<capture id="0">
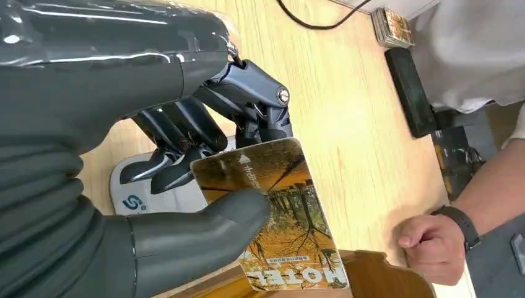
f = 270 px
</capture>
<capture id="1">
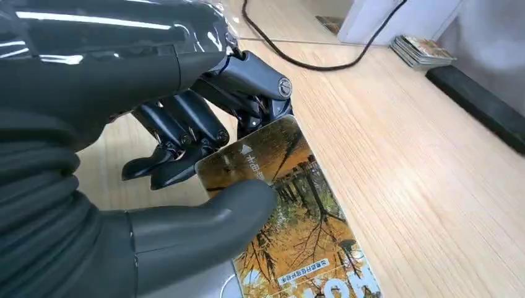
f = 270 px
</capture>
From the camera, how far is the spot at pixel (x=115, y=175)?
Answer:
167 mm.
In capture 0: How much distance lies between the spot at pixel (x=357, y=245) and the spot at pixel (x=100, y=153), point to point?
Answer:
299 mm.
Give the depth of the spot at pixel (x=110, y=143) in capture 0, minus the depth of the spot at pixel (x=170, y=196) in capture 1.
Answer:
31 mm.
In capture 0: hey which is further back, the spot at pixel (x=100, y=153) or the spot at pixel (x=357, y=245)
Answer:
The spot at pixel (x=357, y=245).
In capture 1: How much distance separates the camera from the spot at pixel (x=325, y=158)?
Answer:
217 mm.
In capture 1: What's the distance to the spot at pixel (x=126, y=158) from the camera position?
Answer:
177 mm.
